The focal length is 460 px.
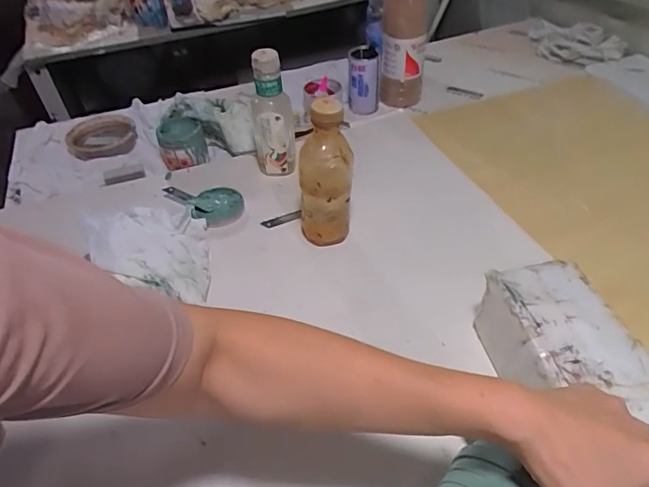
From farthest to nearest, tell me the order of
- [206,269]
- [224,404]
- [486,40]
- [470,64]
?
[486,40], [470,64], [206,269], [224,404]

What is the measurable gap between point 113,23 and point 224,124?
835 millimetres

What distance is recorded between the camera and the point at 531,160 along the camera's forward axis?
79.5 cm

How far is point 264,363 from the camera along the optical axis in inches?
11.93

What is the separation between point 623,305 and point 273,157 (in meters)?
0.553

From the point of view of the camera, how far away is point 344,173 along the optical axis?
59.2cm

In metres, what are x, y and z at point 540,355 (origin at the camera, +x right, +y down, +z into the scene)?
(0.204, 0.106, 0.431)

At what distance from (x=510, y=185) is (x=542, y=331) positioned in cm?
38.4

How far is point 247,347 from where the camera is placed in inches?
11.95

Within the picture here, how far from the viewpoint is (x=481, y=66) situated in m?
1.107

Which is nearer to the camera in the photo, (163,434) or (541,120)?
(163,434)

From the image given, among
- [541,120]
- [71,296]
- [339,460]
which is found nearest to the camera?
[71,296]

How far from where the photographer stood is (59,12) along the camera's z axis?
1.375m

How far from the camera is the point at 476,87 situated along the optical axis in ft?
3.536

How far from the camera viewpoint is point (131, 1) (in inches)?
54.28

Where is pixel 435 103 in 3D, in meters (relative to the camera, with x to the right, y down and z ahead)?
(0.246, -0.310, 1.013)

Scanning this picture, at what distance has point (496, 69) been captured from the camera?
108.2 cm

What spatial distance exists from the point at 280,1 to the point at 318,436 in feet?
5.029

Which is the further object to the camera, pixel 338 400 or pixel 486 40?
pixel 486 40

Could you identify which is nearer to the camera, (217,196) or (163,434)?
(163,434)

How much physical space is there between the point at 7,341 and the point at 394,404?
0.725ft

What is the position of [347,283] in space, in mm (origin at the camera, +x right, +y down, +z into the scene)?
(33, 58, 661)

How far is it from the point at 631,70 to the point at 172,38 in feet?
4.045
